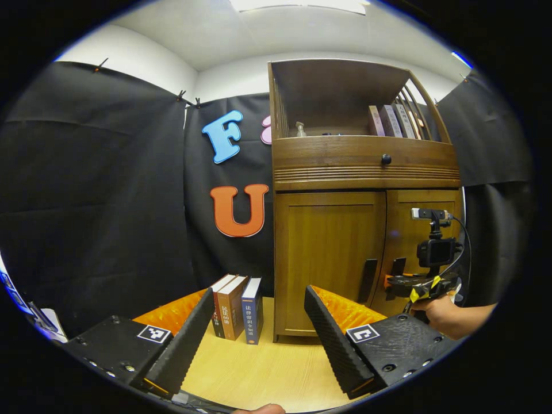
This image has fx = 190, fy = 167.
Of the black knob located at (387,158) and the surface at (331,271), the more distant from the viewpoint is the surface at (331,271).
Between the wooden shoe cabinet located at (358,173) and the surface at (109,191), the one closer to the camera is the wooden shoe cabinet located at (358,173).
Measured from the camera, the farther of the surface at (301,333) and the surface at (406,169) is the surface at (301,333).
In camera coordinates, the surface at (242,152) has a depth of 88.4cm.
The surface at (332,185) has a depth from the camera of 39.0cm.
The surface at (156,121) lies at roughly 69.9cm from the camera.
